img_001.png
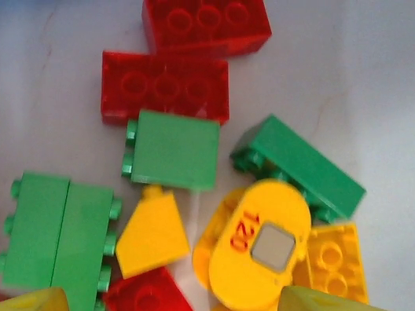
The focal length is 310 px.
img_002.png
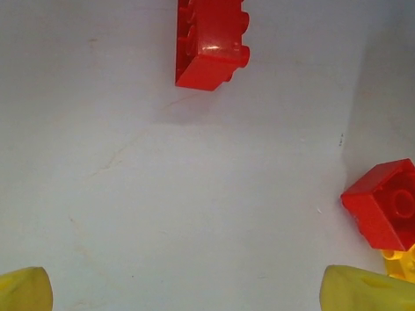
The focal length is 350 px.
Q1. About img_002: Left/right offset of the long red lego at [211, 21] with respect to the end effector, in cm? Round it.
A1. right: 1 centimeter

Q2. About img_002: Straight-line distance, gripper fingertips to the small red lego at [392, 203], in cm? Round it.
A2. 11 centimeters

